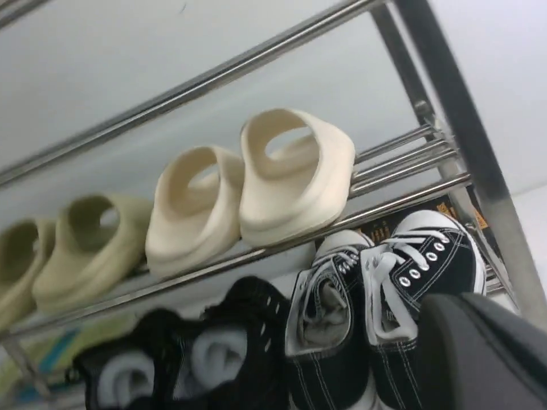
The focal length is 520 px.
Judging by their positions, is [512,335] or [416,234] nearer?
[512,335]

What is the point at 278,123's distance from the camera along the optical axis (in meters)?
0.503

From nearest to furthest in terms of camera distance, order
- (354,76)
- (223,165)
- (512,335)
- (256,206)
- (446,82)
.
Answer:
(512,335)
(446,82)
(256,206)
(223,165)
(354,76)

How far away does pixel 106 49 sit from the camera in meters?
0.705

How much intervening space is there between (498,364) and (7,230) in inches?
23.70

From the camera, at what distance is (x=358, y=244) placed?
19.57 inches

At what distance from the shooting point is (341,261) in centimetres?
47.0

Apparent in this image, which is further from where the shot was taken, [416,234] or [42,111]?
[42,111]

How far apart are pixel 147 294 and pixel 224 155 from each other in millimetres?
154

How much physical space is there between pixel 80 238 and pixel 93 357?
136 millimetres

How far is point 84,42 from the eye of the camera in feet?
2.306

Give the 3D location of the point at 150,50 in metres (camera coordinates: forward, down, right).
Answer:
(0.702, -0.212, -0.168)

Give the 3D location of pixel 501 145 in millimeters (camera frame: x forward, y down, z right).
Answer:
(730, -81, 310)

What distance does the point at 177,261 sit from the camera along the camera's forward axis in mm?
434

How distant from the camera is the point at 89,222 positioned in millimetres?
573

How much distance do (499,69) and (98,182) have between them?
58.8 cm

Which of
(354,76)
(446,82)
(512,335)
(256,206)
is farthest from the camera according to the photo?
(354,76)

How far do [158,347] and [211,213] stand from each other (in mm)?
145

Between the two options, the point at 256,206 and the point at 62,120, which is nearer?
the point at 256,206

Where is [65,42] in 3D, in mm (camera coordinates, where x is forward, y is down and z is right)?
(704, -225, -288)

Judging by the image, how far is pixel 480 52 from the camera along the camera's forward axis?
2.246 feet

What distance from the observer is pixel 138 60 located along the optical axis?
2.327ft

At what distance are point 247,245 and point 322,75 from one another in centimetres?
35.9
